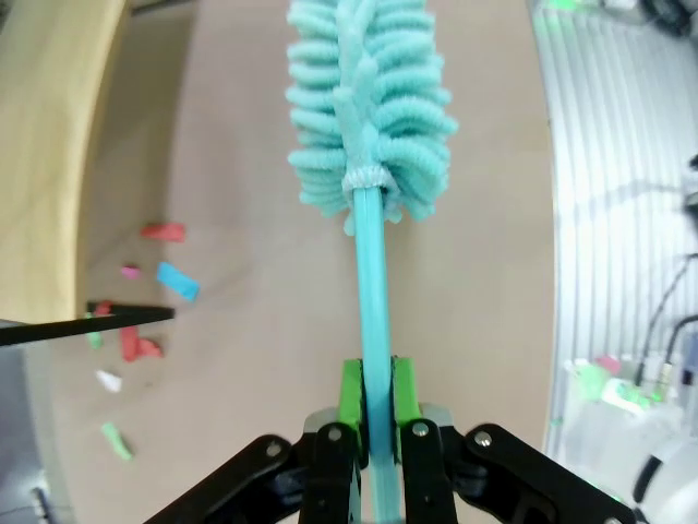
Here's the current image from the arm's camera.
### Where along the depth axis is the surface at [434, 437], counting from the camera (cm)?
Roughly 10.0 cm.

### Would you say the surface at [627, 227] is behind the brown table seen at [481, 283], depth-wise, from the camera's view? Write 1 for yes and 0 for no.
1

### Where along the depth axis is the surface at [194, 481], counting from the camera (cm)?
37.7 cm from the camera.

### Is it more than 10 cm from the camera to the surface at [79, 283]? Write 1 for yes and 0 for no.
1

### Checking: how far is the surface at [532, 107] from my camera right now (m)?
0.381 m from the camera.

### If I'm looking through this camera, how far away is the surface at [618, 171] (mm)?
I'd estimate 514 mm.

